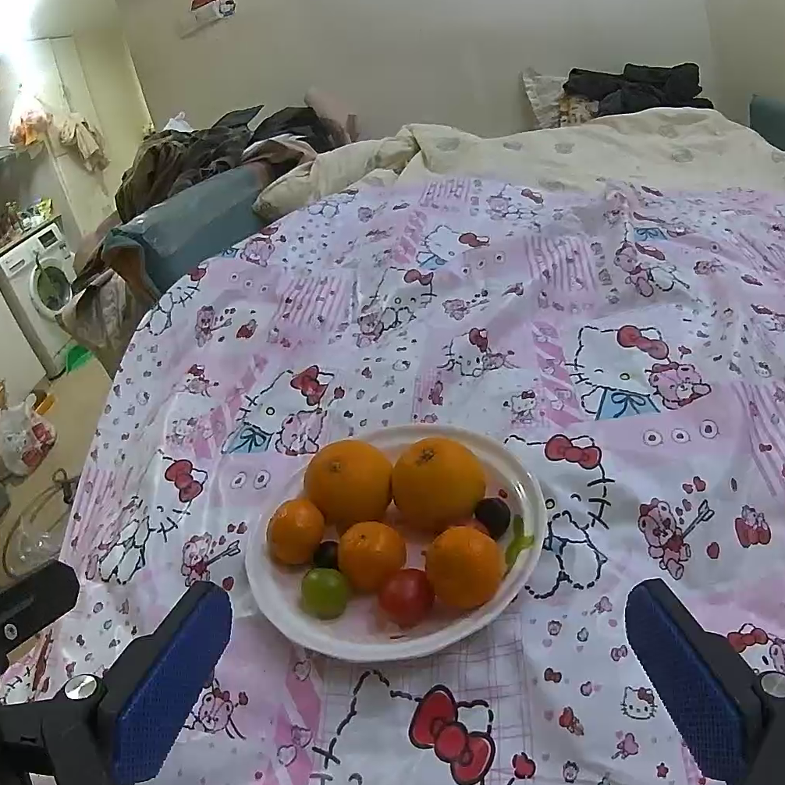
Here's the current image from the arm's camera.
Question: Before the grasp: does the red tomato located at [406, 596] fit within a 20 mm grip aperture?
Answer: No.

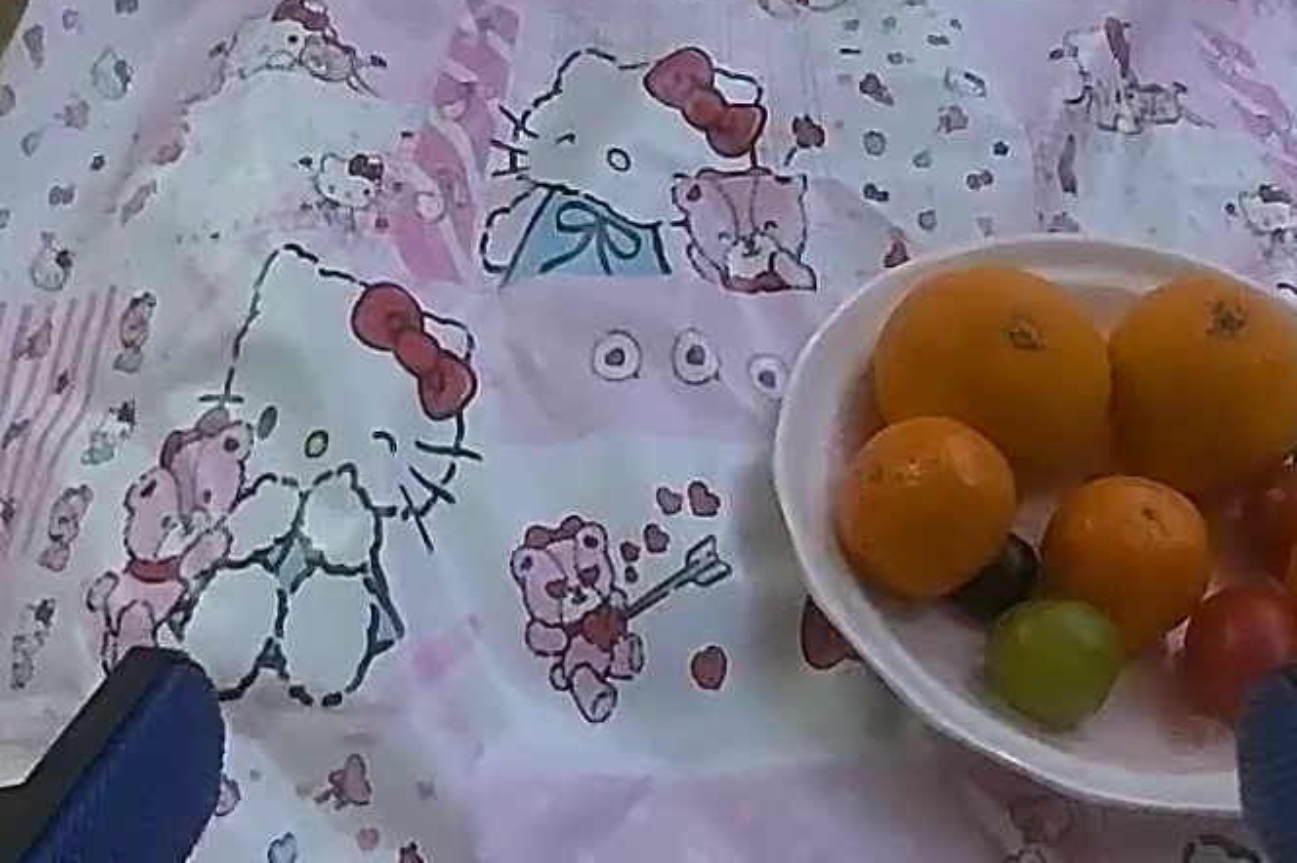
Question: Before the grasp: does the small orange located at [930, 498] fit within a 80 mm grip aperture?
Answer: Yes.

